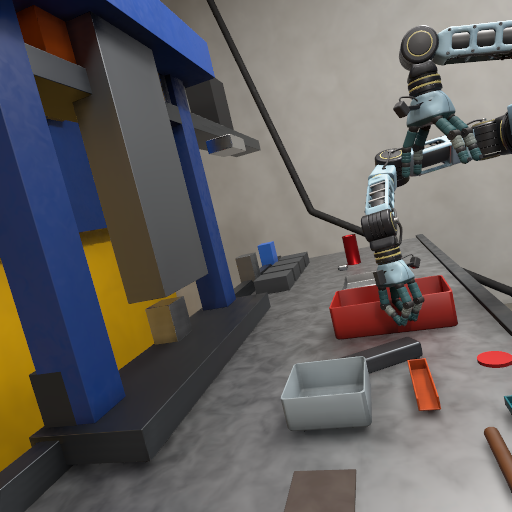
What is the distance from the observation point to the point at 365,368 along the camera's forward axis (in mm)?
702

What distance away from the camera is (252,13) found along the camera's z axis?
3.645 metres

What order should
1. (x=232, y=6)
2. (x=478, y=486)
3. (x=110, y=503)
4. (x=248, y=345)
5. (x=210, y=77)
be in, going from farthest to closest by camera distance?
(x=232, y=6)
(x=210, y=77)
(x=248, y=345)
(x=110, y=503)
(x=478, y=486)

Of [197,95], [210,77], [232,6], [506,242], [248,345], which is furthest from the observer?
[232,6]

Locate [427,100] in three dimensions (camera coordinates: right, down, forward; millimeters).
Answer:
(322, -292, 743)

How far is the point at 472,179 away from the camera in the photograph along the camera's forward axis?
11.163 feet

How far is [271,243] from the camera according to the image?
2359mm

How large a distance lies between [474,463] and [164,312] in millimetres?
837

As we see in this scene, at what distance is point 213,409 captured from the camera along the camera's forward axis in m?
0.830

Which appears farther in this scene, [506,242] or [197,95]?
[506,242]

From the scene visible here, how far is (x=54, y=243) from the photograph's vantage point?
0.722 meters

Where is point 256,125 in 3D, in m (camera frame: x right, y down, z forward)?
(0.005, -1.257, 3.810)

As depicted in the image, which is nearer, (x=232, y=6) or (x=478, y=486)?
(x=478, y=486)

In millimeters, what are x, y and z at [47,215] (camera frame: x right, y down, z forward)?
(-379, -74, 719)

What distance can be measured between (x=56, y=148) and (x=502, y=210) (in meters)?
3.603

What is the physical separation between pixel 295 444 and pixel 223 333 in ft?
1.648

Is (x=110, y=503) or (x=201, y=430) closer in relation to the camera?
(x=110, y=503)

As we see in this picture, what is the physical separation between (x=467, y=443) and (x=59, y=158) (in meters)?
3.026

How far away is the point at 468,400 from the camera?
0.651 meters

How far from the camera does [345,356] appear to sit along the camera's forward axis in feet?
2.800

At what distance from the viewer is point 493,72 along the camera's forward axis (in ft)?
10.598

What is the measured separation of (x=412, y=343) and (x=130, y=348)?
3.023 meters

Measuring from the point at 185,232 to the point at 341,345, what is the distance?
522 mm
